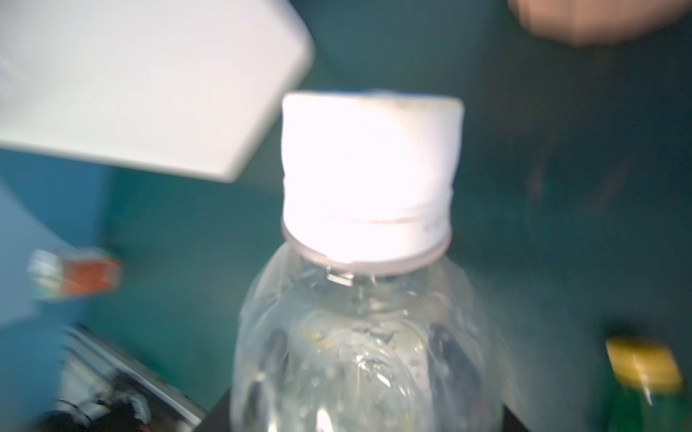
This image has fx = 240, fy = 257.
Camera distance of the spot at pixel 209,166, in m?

0.340 m

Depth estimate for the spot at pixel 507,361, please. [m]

0.206 m

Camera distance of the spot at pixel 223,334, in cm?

34.8 cm

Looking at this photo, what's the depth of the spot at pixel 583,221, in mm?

192 mm

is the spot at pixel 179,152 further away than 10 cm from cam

yes

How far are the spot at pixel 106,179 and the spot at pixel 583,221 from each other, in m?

0.814 m

